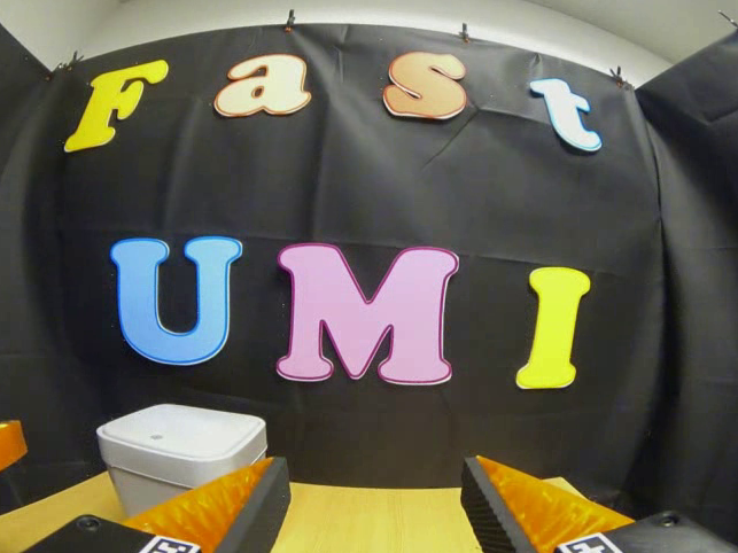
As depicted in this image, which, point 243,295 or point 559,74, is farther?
point 559,74

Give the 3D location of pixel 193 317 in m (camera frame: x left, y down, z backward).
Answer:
(0.370, 0.092, -0.709)

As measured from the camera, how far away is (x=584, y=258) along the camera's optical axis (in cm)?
78.2

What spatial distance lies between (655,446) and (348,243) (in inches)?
42.08

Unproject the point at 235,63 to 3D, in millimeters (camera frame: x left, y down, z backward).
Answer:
(342, -643, -770)

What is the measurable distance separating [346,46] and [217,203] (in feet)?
2.044

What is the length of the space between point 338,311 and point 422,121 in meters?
0.541

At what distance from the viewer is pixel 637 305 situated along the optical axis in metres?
0.787

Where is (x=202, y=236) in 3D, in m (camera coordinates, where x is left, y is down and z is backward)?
(0.351, -0.100, -0.721)

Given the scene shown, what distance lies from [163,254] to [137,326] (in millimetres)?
189

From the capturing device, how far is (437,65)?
0.838 m

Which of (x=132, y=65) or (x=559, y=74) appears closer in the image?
(x=132, y=65)

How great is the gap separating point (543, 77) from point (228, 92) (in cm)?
89.0

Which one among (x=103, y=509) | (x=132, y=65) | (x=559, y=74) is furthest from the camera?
(x=559, y=74)

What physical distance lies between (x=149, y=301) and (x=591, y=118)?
4.236ft

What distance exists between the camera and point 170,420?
17.74 inches

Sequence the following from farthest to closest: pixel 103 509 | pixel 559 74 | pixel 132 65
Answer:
pixel 559 74 → pixel 132 65 → pixel 103 509

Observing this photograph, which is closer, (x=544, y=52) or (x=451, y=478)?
(x=451, y=478)

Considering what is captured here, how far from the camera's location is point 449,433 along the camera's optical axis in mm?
743

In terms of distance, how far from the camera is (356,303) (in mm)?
728

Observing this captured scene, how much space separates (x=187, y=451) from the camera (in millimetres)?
343

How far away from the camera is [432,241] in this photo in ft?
2.469

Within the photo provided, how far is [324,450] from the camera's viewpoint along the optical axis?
73.2cm
